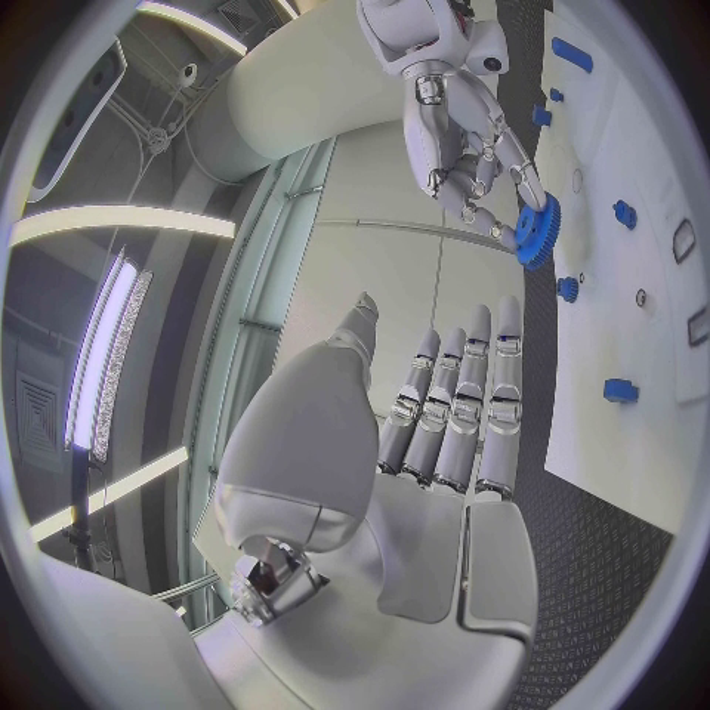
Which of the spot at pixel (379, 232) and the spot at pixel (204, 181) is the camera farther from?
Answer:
the spot at pixel (204, 181)
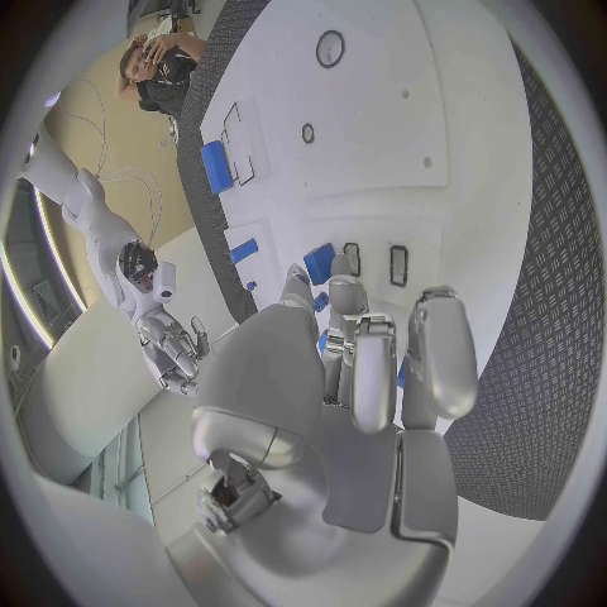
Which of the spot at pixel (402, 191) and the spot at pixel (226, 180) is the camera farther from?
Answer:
the spot at pixel (226, 180)
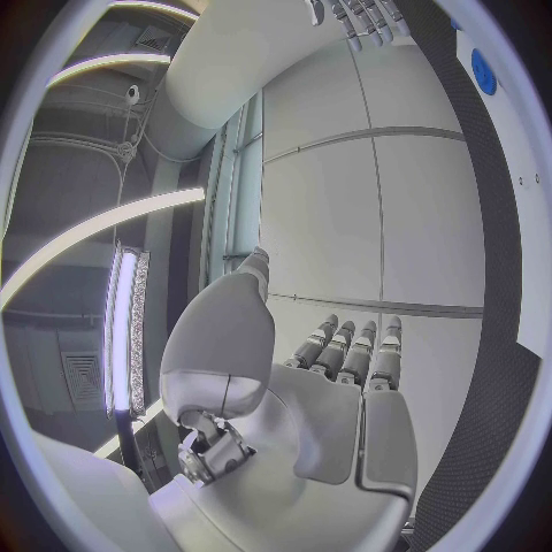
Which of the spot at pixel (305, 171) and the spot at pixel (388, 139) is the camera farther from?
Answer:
the spot at pixel (305, 171)
